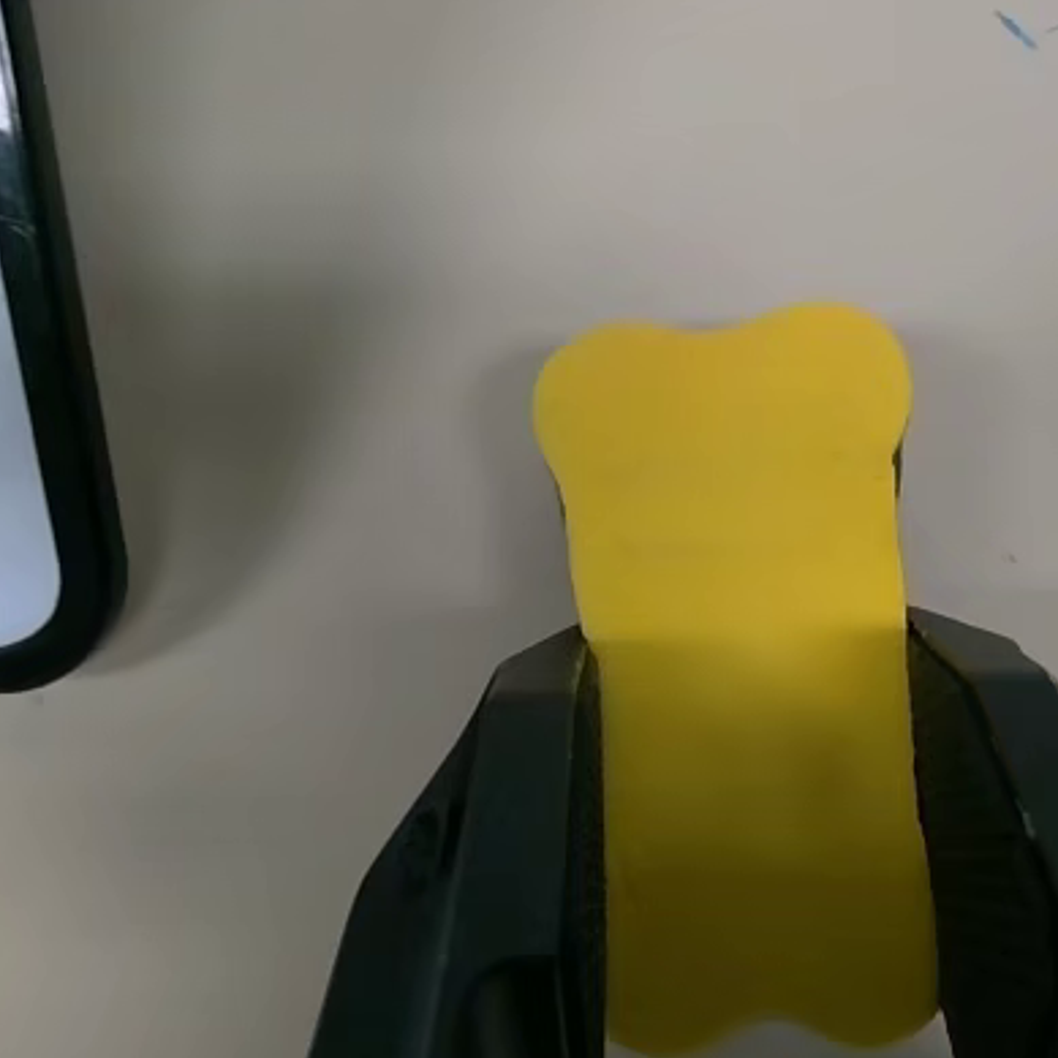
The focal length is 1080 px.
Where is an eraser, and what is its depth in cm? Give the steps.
Position in the image: (741, 659)
Edge pixels: (719, 331), (750, 1024)
Size in the image = sqrt((750 - 719)**2 + (1024 - 331)**2) = 694 px
Real size ~ 5.7 cm
Depth = focal length * real size / size in the image = 1080 * 5.7 / 694 = 8.9 cm
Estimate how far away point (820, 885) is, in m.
0.086
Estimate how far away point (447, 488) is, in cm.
10.5
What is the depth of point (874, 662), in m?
0.087
